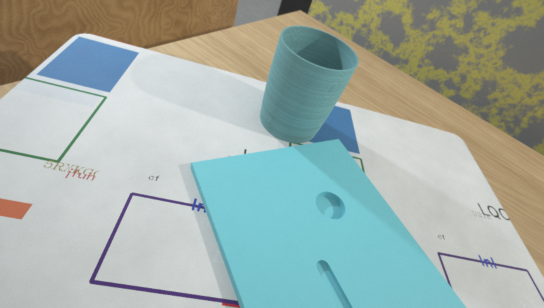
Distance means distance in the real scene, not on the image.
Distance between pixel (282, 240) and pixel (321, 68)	15.9 centimeters
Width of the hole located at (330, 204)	3.2 centimeters
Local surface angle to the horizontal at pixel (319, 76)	90 deg
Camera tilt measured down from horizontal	44 deg
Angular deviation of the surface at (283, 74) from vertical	1 deg
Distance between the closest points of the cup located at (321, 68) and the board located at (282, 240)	0.8 centimeters
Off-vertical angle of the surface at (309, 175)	90 deg
